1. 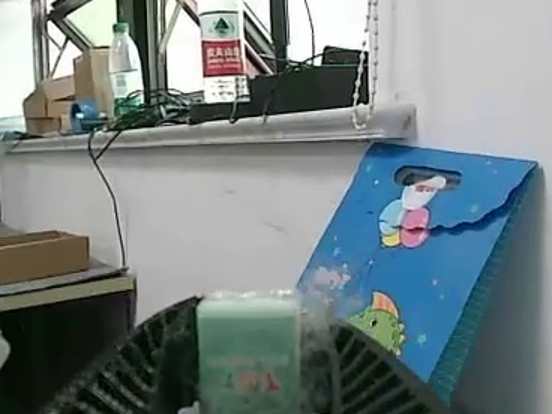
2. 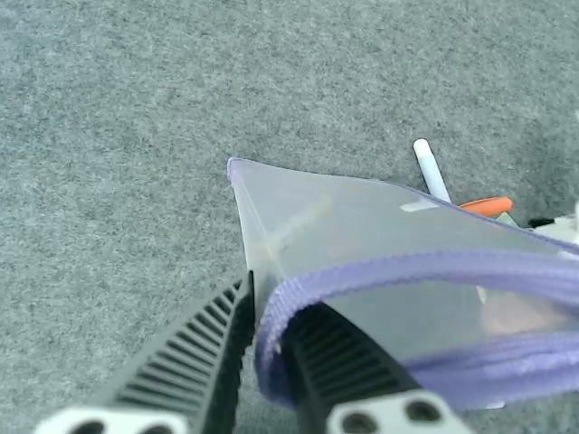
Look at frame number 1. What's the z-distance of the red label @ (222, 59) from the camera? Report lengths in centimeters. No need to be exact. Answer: Approx. 96cm
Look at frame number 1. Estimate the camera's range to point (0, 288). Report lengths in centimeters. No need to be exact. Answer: Approx. 122cm
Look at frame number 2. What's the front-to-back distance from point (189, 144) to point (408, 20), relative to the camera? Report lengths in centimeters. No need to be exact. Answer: Approx. 6cm
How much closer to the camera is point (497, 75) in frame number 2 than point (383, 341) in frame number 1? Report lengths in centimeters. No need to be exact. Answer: 17cm
